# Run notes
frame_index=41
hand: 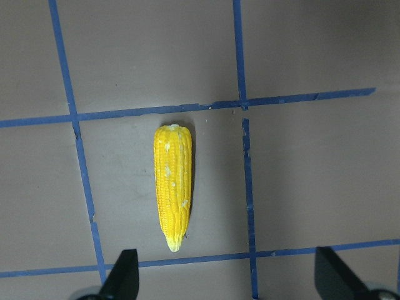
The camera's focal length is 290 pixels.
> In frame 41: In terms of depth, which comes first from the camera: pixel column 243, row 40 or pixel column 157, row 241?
Going with pixel column 243, row 40.
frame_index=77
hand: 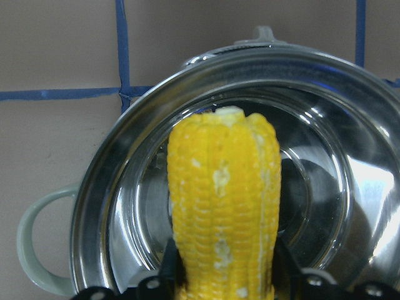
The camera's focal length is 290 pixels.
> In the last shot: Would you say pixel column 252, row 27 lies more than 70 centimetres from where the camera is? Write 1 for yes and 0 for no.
0
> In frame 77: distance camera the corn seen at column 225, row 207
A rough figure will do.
About 13 centimetres from the camera.
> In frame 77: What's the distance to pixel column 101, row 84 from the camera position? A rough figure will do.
Around 28 centimetres.
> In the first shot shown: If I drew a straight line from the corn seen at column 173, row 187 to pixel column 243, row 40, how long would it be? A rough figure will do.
approx 22 centimetres
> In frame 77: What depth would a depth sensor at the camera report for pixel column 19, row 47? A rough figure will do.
It's roughly 27 centimetres from the lens.
